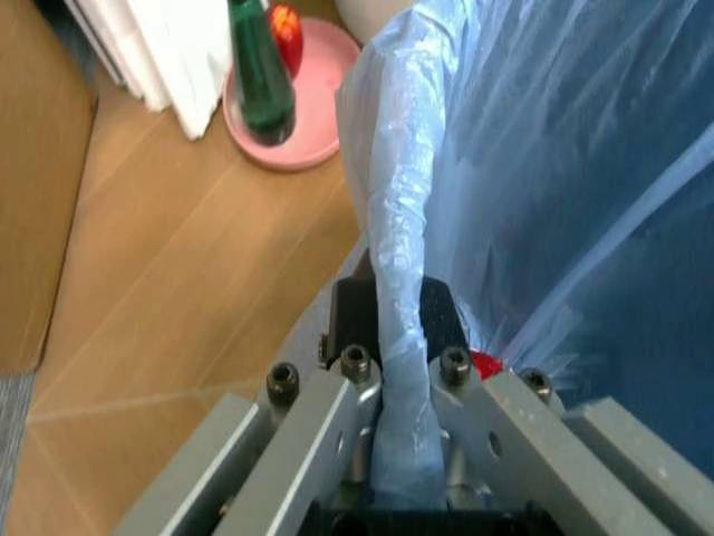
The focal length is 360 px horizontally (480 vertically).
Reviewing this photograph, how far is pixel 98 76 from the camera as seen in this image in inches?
22.76

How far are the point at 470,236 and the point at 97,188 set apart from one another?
1.718ft

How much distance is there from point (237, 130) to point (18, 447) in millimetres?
383

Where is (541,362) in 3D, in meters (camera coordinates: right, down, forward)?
(0.144, 0.053, 0.276)

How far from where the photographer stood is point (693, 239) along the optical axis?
0.632 feet

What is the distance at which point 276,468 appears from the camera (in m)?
0.066

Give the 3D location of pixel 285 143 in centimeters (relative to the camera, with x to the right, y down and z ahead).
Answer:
(-10.0, -13.7, 52.5)

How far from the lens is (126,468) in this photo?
1.299 ft

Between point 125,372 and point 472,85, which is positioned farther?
point 125,372

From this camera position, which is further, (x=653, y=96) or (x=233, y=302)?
(x=233, y=302)

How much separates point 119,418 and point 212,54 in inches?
14.54

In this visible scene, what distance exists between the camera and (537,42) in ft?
0.545

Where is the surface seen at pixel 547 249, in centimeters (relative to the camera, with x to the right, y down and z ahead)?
(13.1, -1.0, 24.4)

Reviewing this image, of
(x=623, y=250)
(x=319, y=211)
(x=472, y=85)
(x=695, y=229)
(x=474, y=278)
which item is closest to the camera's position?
(x=472, y=85)

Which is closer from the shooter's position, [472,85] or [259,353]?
[472,85]

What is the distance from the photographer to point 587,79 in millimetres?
181

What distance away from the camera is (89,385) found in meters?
0.426

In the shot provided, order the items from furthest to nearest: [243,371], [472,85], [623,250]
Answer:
[243,371] → [623,250] → [472,85]

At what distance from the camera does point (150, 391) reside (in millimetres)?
422

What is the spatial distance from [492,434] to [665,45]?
0.575 feet

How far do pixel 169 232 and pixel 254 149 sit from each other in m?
0.144

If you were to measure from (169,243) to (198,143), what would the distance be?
12.7 cm

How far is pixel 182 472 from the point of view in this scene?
0.221 ft
